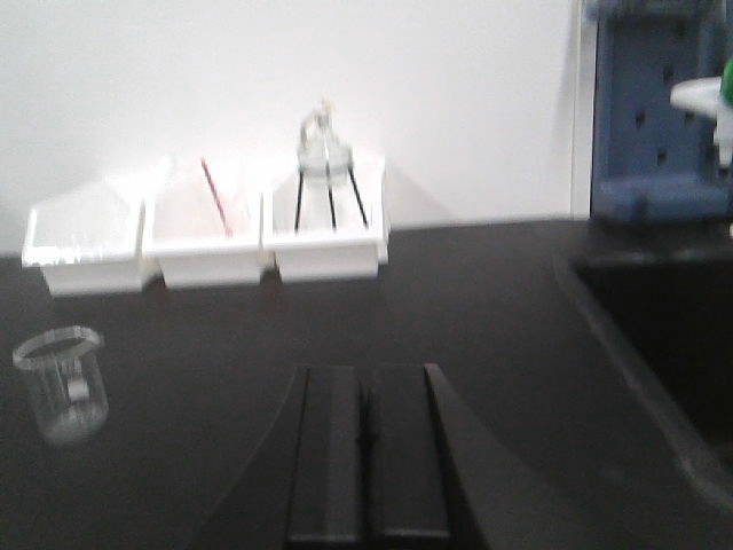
* **Euclidean the surface at <378, 36>–the surface at <664, 136>:** 446 millimeters
* **Euclidean the surface at <195, 91>–the surface at <272, 324>:** 449 millimeters
* **Euclidean the surface at <643, 230>–the surface at <6, 484>:** 781 millimeters
